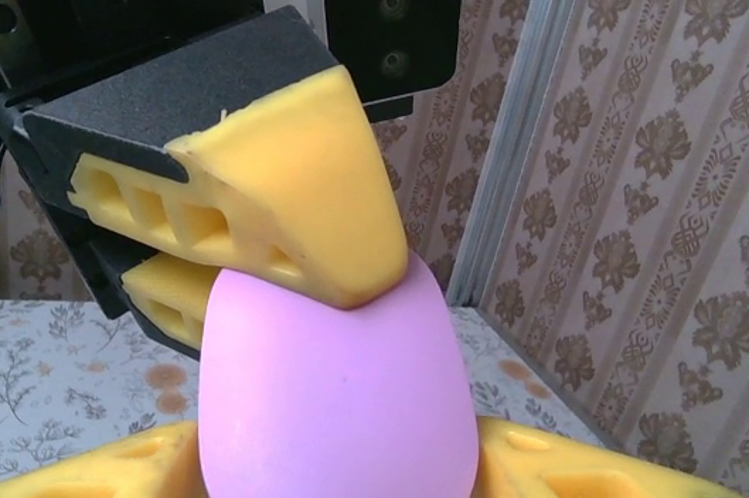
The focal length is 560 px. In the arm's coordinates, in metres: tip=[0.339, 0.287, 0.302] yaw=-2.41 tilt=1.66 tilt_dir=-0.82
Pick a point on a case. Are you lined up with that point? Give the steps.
Case: pixel (337, 419)
Spot straight below the gripper: (333, 444)
Error right in the image ≈ -0.003 m
Error up in the image ≈ -0.012 m, after correcting for the viewing angle (in raw pixels, the point is above the landing spot)
Image right, in the arm's axes = (cos(yaw), sin(yaw)) = (cos(-2.41), sin(-2.41)) = (-0.744, -0.668)
Image up, in the arm's axes = (-sin(yaw), cos(yaw)) = (0.668, -0.744)
Move = error right × image right + error up × image up = -0.003 × (-0.744, -0.668) + (-0.012) × (0.668, -0.744) = (-0.006, 0.011) m
Goal = tip + move = (0.339, 0.287) + (-0.006, 0.011) = (0.333, 0.298) m
Length of the move = √((-0.006)² + 0.011²) = 0.013 m
Lined up (within 0.02 m)? 0.013 < 0.02, so yes
